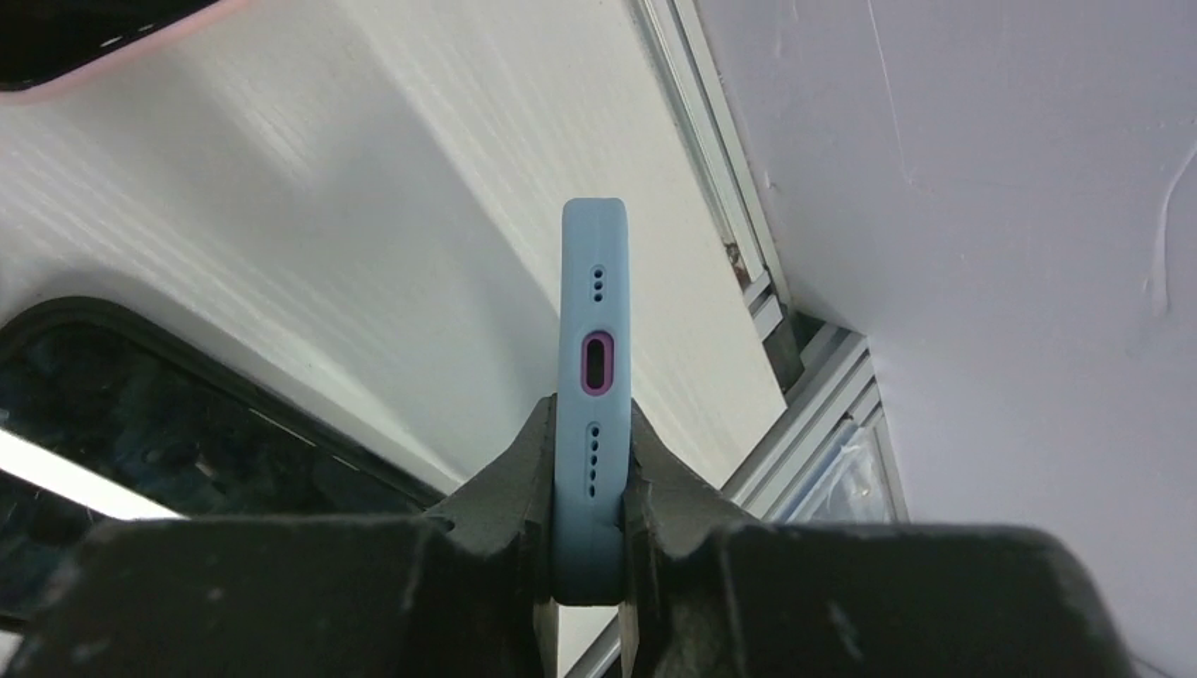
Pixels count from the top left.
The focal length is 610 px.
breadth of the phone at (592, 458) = 0.012 m
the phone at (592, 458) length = 0.069 m
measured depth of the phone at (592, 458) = 0.099 m
